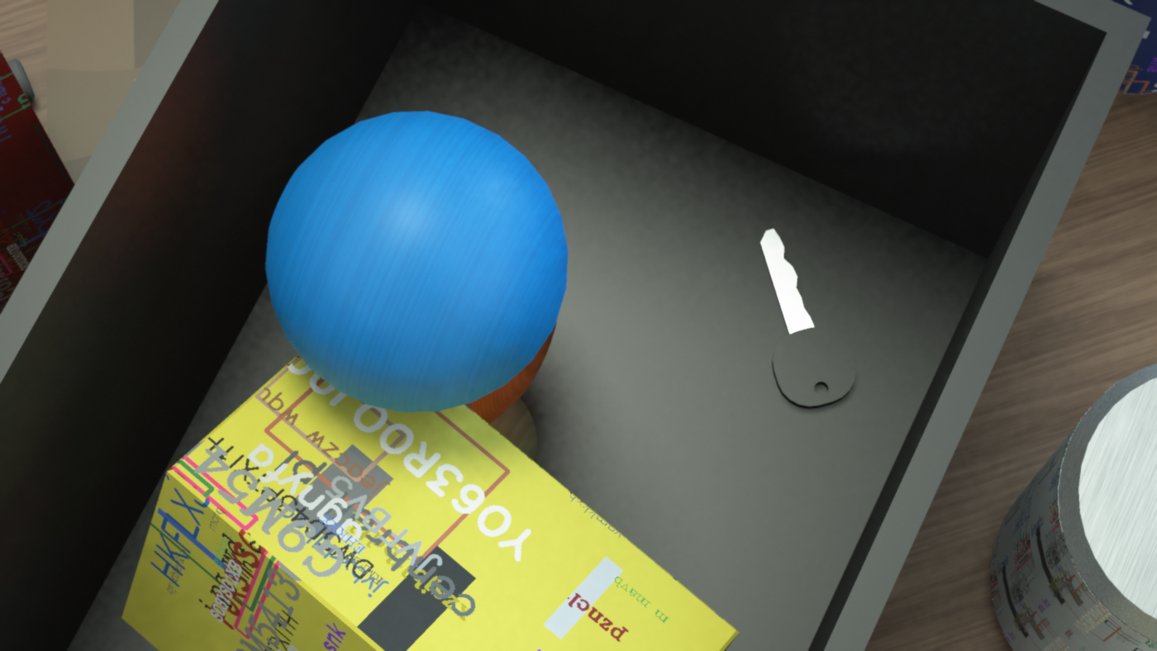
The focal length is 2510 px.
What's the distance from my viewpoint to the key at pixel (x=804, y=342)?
Approximately 71.9 cm.
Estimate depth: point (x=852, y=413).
Approximately 71.7 cm.
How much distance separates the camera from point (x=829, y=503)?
Approximately 70.9 cm.
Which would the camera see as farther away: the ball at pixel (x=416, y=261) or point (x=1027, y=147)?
Point (x=1027, y=147).
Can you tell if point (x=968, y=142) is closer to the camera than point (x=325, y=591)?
No.
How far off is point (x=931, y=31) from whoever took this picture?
Approximately 61.1 cm.
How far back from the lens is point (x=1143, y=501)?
Approximately 60.1 cm.
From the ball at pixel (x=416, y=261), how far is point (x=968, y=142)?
Approximately 18.8 cm.
